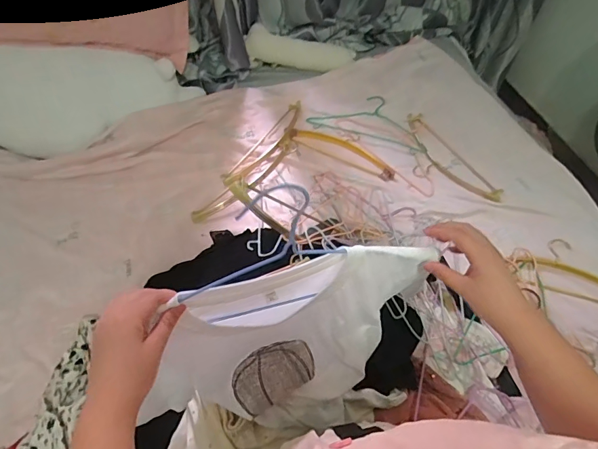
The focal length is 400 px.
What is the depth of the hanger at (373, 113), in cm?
127.5
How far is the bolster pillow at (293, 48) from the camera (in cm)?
133.4
